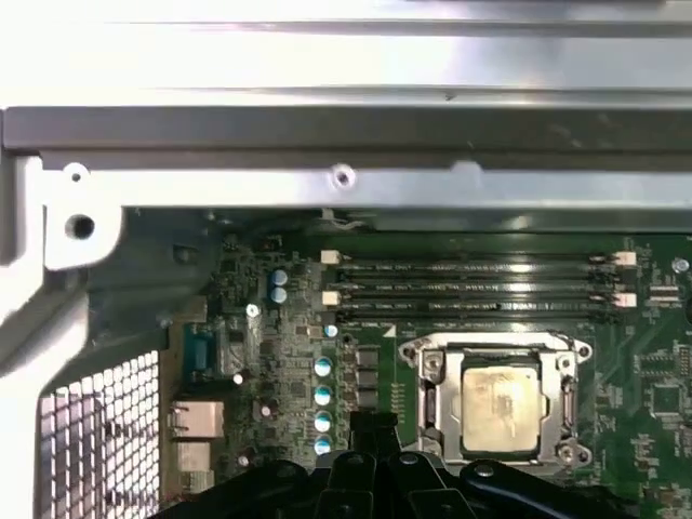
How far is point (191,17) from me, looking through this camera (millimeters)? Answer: In this image, the depth of point (191,17) is roughly 250 mm.
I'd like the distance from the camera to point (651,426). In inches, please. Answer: Point (651,426) sits 8.9 in from the camera.
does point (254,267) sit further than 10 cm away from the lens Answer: yes
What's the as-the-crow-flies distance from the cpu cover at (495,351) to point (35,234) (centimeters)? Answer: Between the cpu cover at (495,351) and point (35,234), the distance is 20.6 cm.
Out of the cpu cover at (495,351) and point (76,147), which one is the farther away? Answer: Of the two, the cpu cover at (495,351) and point (76,147), the farther is the cpu cover at (495,351).
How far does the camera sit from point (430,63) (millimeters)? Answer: Measured from the camera, point (430,63) is 256 mm away.
